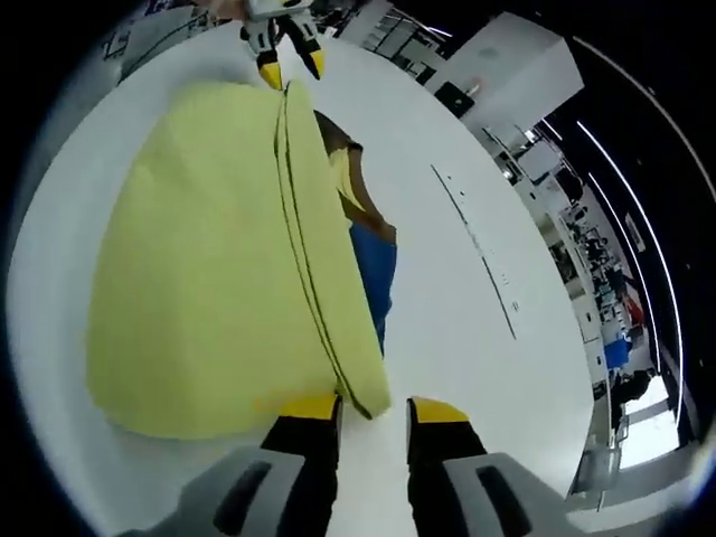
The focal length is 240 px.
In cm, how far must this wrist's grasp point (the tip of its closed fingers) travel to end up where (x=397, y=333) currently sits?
4.1

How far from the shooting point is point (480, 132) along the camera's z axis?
2.06m

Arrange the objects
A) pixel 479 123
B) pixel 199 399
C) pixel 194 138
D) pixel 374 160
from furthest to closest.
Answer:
pixel 479 123, pixel 374 160, pixel 194 138, pixel 199 399

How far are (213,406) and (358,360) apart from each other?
0.266 ft

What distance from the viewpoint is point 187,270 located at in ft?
0.32

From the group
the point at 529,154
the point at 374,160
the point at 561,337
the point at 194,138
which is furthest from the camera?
the point at 529,154

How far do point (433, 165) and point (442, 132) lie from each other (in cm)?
27.5

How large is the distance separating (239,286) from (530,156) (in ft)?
8.06

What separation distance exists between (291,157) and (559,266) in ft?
16.02

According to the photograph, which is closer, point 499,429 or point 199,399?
point 199,399

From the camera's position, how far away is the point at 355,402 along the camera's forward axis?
11.9 centimetres

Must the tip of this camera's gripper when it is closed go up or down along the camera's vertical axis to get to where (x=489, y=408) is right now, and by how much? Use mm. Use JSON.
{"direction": "down", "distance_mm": 61}

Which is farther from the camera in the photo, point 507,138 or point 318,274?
point 507,138

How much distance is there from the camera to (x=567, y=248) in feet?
4.95

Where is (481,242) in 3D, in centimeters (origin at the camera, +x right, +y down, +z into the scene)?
(15.8, -6.1, 30.3)

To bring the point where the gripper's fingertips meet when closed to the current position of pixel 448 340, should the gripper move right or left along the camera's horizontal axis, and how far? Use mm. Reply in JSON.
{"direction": "right", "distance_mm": 54}

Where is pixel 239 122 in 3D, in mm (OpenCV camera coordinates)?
(-124, -156, 160)

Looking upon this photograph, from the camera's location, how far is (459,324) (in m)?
0.20

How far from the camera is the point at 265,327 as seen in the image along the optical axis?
10.8cm

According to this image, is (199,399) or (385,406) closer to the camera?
(199,399)

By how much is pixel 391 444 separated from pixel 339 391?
0.05m

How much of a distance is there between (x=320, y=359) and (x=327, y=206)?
11.0cm

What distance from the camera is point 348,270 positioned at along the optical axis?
0.15 m

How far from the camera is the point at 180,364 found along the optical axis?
7.7 cm

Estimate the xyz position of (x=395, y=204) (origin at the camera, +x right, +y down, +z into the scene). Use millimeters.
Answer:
(26, -81, 227)

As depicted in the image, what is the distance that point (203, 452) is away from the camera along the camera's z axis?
2.75 inches

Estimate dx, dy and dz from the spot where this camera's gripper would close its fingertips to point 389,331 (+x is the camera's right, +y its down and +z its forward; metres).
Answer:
(0.002, -0.024, 0.031)
